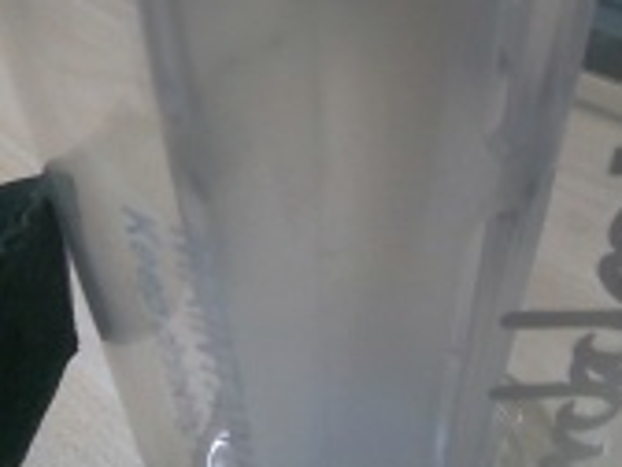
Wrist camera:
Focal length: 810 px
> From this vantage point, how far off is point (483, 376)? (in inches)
around 2.8 inches
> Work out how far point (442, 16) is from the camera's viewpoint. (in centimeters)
around 4.8 centimeters
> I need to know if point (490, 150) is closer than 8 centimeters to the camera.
yes
